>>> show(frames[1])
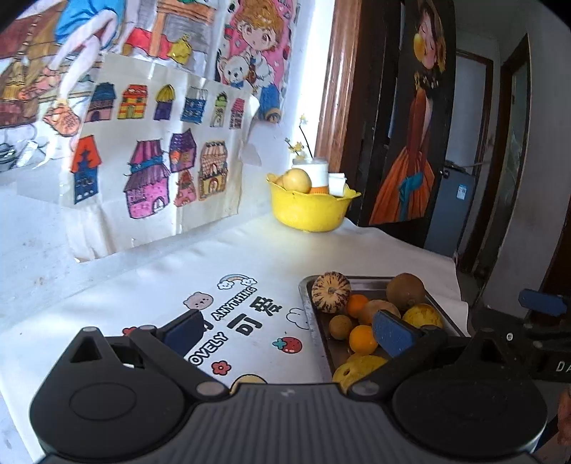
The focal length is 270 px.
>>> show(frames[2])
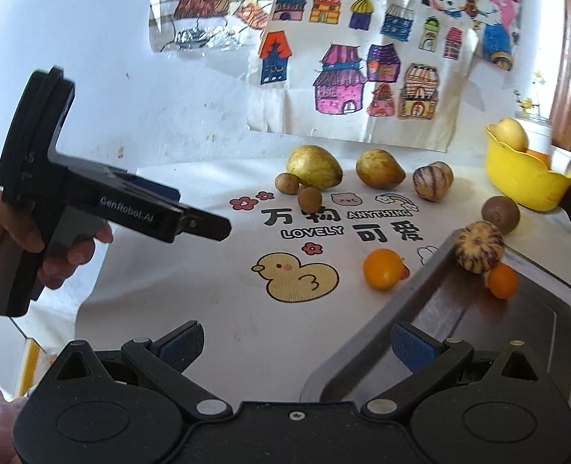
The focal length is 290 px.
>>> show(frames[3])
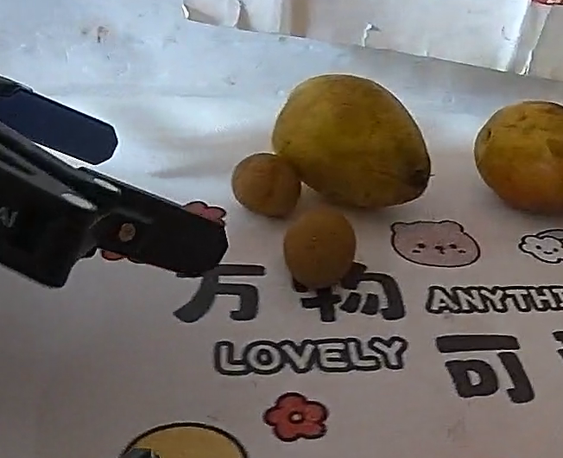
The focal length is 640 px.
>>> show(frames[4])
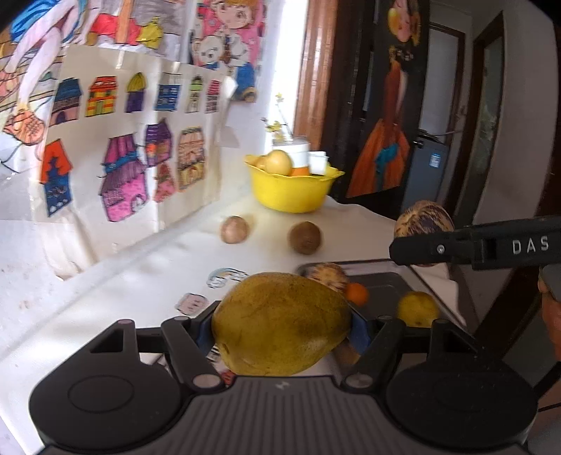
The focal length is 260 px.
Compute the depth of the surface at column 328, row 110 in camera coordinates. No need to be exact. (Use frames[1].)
606 mm
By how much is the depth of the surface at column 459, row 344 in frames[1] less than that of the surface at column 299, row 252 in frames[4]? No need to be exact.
340 mm
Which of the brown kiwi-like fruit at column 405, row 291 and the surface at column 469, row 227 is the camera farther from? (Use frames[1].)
the surface at column 469, row 227
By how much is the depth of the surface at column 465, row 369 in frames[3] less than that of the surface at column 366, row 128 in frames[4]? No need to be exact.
662 mm
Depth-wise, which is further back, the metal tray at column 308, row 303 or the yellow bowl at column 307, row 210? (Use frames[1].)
the yellow bowl
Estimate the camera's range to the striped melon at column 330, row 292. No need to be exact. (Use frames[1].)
313 mm
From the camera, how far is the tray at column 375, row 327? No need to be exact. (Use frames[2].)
179 mm
